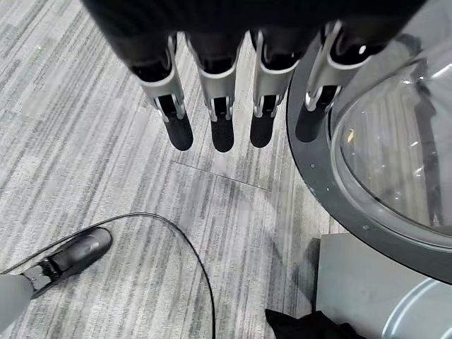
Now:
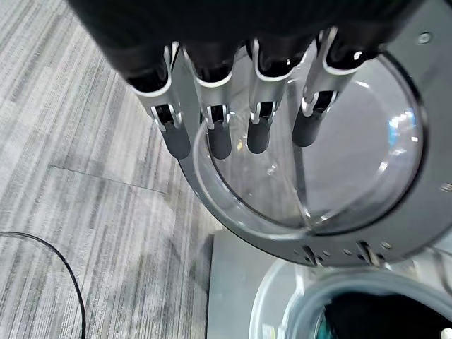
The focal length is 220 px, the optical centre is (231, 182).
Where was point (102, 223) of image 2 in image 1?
[211, 215]
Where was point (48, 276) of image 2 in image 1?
[169, 258]
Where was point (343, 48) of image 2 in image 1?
on the gripper
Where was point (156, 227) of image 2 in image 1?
[257, 223]
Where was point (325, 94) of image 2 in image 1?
on the gripper
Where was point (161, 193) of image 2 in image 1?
[262, 190]
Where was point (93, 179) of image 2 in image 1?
[203, 174]
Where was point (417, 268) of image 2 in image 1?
out of view
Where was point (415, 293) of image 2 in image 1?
out of view
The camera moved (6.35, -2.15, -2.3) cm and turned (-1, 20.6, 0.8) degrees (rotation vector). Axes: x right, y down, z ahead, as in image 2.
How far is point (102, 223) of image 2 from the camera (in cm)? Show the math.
In image 1: (211, 215)
Lens distortion: small
Without the rotation = (211, 215) rotated by (1, -20.6, -0.8) degrees = (125, 215)
Disparity in x = 125 - 102 = 23 px
Pixels from centre = 125 - 231 = -106 px
Depth = (focal length * move right - pixels from centre * move ahead) / disparity = (220 * 6.35 - (-106) * (-2.3)) / 23 = (1397 - 243.8) / 23 = 1153.2 / 23 = 50.1 cm
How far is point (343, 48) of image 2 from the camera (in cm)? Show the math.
In image 1: it moves with the camera, so can't triangulate
Depth ~ 7.2 cm
